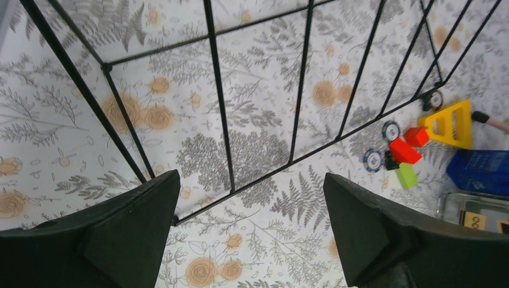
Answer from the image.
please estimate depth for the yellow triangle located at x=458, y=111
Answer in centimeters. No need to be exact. ~49cm
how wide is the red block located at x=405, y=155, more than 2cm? yes
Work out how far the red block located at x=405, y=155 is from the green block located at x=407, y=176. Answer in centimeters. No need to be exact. ~4cm
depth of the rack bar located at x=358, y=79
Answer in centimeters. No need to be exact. ~37cm
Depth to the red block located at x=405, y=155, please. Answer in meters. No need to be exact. ~0.42m
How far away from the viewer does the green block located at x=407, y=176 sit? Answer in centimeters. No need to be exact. ~44cm
